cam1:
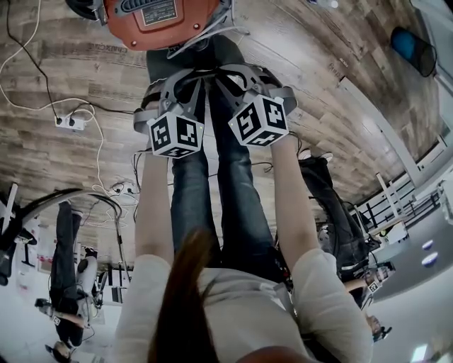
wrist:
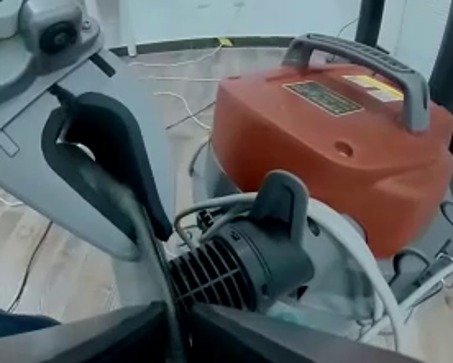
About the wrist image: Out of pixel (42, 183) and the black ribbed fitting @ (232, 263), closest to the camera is pixel (42, 183).
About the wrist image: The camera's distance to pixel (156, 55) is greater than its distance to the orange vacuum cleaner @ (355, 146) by 158 centimeters.
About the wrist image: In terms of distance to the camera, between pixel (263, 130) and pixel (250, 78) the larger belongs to pixel (250, 78).
